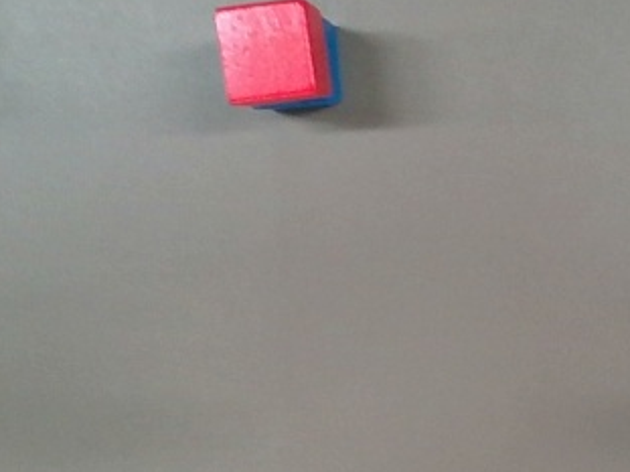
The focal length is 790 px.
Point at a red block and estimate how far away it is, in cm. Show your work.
Location: (272, 39)
Edges: (267, 2), (282, 107)
Span in pixels = sqrt((282 - 267)**2 + (107 - 2)**2) = 106 px
Real span ~ 5.3 cm
Distance from the camera = focal length * real span / span in pixels = 790 * 5.3 / 106 = 39.5 cm
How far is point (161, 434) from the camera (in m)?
0.577
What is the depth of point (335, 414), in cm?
56.5
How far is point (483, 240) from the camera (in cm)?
52.7
